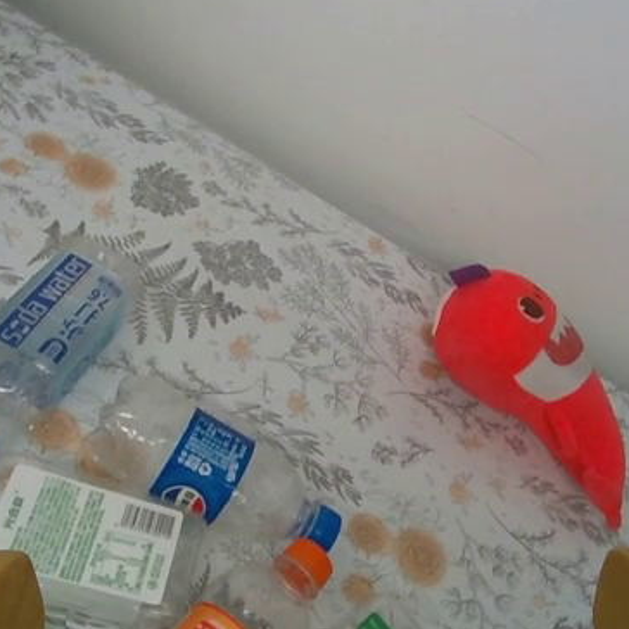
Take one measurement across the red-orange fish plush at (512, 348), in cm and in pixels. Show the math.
Actual size ≈ 18.7 cm
Opposite edges: (451, 291), (624, 453)
Apparent size = sqrt((624 - 451)^2 + (453 - 291)^2) = 237 px
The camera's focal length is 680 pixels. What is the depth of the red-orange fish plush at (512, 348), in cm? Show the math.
Depth = focal length * actual size / apparent size = 680 * 18.7 / 237 = 53.7 cm
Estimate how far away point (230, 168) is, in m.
0.617
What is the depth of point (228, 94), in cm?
66.2
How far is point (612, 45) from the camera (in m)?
0.519
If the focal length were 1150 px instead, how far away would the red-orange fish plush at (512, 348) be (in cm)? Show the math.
Depth = focal length * actual size / apparent size = 1150 * 18.7 / 237 = 90.7 cm
